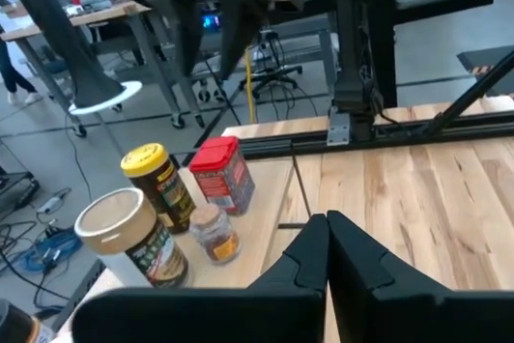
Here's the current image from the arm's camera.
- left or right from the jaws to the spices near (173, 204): left
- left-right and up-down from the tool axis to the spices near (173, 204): 0.160 metres to the left, 0.104 metres down
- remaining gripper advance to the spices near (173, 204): 0.232 metres
